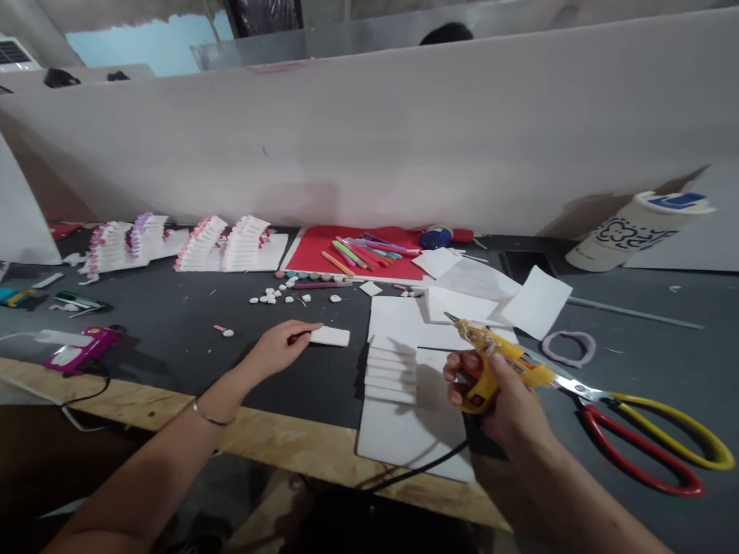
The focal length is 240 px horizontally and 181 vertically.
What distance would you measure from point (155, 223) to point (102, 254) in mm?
166

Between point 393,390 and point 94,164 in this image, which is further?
point 94,164

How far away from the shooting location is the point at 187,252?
21.29 inches

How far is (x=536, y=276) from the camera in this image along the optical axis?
491mm

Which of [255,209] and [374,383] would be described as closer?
[374,383]

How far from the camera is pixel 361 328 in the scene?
0.43 meters

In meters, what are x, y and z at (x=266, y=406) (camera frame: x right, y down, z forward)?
(-0.145, 0.244, 0.315)

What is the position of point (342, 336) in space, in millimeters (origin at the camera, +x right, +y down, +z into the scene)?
(-48, 133, 404)

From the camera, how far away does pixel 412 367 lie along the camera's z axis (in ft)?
1.19

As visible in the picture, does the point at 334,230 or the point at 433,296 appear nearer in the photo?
the point at 433,296

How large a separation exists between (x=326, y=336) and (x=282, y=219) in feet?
1.48

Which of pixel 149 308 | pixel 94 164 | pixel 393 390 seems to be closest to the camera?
pixel 393 390

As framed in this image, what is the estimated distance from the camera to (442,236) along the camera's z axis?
0.58 metres

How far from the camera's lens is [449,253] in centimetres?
58.7

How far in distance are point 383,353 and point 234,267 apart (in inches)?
16.06

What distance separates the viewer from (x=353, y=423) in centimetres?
31.6

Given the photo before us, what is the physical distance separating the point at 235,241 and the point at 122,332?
337 mm

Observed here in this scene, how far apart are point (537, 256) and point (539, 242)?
0.08m

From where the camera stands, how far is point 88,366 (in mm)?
310

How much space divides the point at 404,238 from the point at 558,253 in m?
0.33

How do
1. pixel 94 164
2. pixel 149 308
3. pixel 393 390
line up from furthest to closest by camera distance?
pixel 94 164 → pixel 149 308 → pixel 393 390

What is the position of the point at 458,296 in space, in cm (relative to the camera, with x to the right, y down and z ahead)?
(14.8, 4.5, 45.8)

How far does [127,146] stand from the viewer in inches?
19.27
